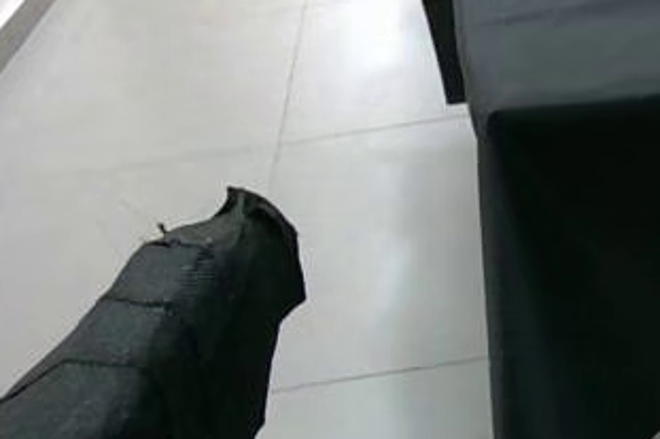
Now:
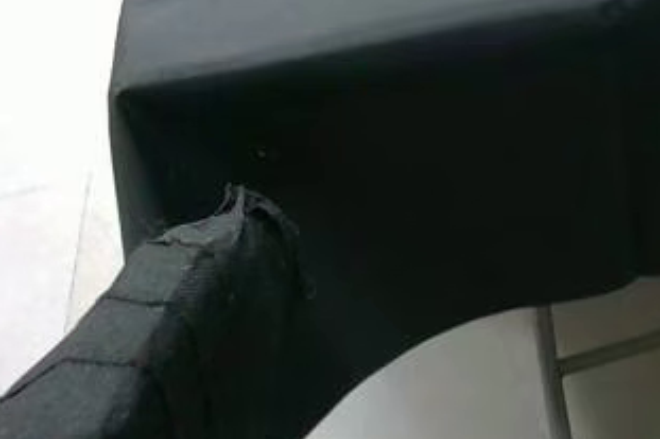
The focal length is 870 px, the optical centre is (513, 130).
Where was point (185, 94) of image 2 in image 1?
[551, 123]
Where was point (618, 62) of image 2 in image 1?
out of view
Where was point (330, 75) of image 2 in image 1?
out of view
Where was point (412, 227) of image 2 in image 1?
out of view
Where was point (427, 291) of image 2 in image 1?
out of view
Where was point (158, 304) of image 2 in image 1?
on the gripper
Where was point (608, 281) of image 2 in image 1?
out of view
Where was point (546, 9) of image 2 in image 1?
out of view
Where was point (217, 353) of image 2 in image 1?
on the gripper
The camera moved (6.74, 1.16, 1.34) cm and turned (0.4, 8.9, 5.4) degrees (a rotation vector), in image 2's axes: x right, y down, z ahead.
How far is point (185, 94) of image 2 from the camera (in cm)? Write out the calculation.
In image 1: (551, 123)
Lens distortion: small
Corrected for the turn = (551, 123) rotated by (-0.4, -8.9, -5.4) degrees = (415, 132)
Parallax in x = 415 - 185 = 230 px
Pixels from centre = 415 - 513 = -98 px
Depth = (focal length * move right - pixels from centre * move ahead) / parallax = (870 * 6.74 - (-98) * 1.34) / 230 = (5863.8 - (-131.32)) / 230 = 5995.12 / 230 = 26.1 cm
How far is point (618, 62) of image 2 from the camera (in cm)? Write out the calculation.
In image 1: out of view, so can't triangulate
Depth by eye: about 27.7 cm
